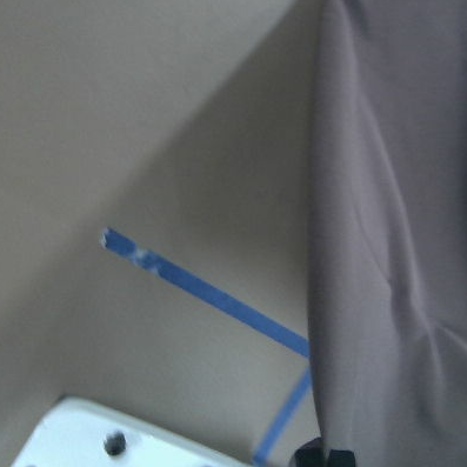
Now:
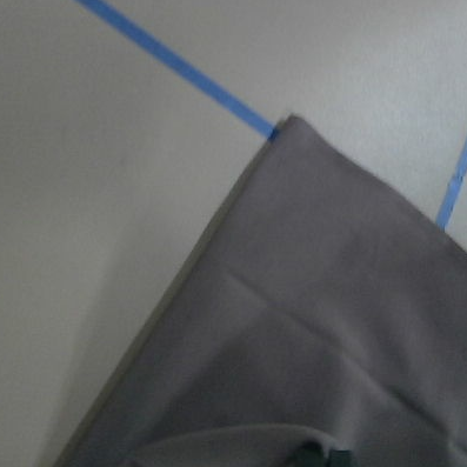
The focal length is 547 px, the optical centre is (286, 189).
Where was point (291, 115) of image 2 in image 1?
out of view
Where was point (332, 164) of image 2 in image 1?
out of view
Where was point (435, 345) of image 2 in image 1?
out of view
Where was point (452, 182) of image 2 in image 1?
out of view
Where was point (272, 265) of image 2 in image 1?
out of view
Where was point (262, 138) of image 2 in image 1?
out of view
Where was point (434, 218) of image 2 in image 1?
out of view
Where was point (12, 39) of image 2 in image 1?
out of view
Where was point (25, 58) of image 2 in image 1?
out of view
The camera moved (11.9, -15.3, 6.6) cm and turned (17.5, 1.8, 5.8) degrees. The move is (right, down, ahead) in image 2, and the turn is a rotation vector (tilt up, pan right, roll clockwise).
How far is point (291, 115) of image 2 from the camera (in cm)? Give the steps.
Match in image 1: out of view, so can't triangulate
Estimated depth ≈ 35.1 cm
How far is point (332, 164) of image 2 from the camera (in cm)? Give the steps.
Match in image 1: out of view, so can't triangulate
Estimated depth ≈ 35.7 cm
